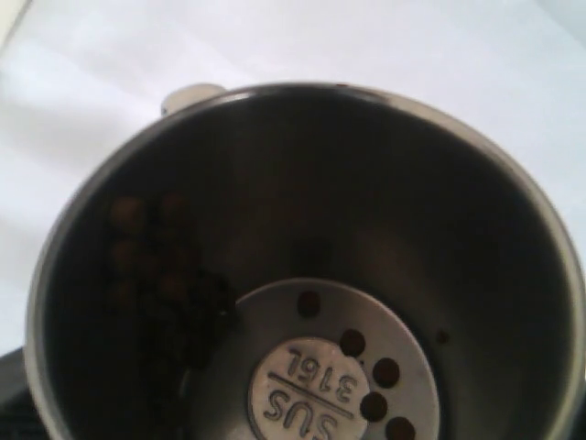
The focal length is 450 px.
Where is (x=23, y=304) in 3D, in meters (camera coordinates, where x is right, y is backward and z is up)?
(-0.262, -0.445, -0.100)

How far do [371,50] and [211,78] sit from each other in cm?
14.9

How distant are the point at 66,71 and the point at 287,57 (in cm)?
20.5

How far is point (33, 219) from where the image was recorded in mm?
436

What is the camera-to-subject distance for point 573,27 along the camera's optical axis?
41.3 centimetres

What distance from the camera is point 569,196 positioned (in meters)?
0.427

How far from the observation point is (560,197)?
42.8cm

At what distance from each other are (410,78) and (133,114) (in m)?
0.260

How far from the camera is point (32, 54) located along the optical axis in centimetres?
42.0

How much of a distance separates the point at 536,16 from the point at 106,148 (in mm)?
414

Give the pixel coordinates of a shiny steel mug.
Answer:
(514, 238)

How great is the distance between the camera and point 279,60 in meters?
0.417

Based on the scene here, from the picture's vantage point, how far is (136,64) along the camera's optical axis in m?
0.420

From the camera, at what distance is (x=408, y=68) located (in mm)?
418

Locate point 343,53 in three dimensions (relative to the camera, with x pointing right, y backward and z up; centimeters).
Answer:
(4.8, -41.6, 13.6)
